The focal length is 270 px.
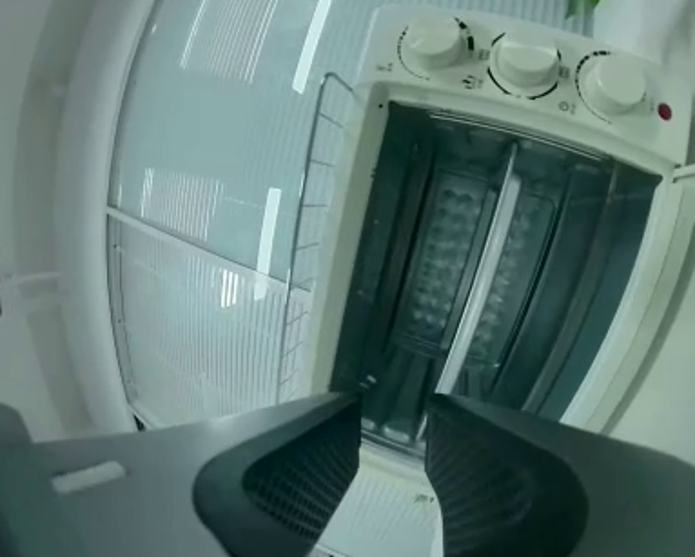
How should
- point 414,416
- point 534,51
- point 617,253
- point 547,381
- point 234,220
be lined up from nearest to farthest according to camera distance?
point 534,51, point 617,253, point 547,381, point 414,416, point 234,220

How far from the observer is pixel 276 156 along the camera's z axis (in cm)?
59.4

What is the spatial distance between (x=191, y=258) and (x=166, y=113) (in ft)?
1.599

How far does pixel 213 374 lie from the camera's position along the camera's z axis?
0.891m

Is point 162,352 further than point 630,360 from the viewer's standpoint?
Yes

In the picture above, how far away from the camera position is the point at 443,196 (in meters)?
0.379

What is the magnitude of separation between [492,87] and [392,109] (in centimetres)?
7.3

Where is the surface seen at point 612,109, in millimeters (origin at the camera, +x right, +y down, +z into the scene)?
(157, -103, 102)

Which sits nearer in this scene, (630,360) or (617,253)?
(630,360)

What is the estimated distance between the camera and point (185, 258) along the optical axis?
813 millimetres

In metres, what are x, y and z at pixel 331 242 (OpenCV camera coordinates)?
(-0.012, -0.027, 0.205)

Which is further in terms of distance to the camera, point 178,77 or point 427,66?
point 178,77

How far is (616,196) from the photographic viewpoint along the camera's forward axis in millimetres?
168

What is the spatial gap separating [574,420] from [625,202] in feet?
0.640

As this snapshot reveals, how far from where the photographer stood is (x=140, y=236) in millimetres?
926

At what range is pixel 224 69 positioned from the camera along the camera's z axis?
0.613 meters

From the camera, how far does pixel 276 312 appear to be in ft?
2.269

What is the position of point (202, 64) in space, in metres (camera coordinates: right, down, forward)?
(-0.451, -0.615, 0.644)

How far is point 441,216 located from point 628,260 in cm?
26.5

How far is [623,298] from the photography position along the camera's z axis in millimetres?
139

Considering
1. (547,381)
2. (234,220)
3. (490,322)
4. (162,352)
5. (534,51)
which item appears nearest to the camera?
(534,51)

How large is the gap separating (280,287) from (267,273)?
0.164 feet

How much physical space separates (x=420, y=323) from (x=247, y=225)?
482mm
